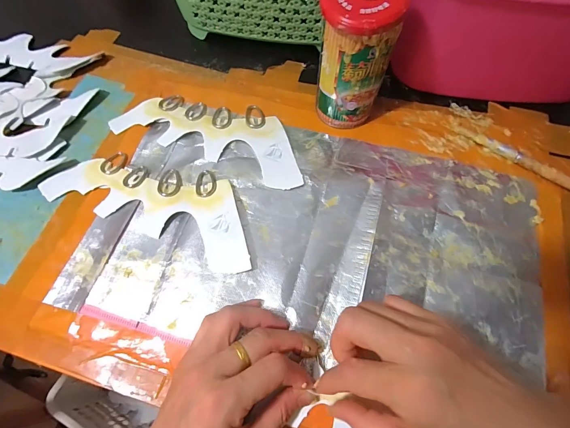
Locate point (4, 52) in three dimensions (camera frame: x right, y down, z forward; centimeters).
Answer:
(-34.6, -19.8, 37.4)

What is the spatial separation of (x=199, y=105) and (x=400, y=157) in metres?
0.226

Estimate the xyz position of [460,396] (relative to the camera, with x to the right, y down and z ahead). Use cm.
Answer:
(9.1, 9.5, 15.8)

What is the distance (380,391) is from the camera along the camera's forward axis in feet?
0.553

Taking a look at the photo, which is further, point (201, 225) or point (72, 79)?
point (72, 79)

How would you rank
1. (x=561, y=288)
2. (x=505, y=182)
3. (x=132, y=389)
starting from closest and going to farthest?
(x=132, y=389)
(x=561, y=288)
(x=505, y=182)

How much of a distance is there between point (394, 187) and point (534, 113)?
0.193m

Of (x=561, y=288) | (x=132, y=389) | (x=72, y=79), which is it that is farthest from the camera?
(x=72, y=79)

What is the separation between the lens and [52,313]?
249 mm

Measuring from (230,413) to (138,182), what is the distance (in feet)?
0.722

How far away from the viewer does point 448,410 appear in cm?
15.2

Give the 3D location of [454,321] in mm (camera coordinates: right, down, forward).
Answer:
(139, 88, 250)

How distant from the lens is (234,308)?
22.9 cm

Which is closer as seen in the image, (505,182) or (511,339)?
(511,339)

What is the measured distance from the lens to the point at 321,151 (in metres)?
0.320

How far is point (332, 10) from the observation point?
0.771 feet

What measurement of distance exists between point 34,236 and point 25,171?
0.224 ft

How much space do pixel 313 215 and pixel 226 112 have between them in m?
0.153

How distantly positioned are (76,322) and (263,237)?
0.166m

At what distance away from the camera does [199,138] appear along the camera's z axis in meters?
0.326

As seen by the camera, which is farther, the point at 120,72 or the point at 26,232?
the point at 120,72

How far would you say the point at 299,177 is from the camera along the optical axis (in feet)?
0.987

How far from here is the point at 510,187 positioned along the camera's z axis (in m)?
0.298
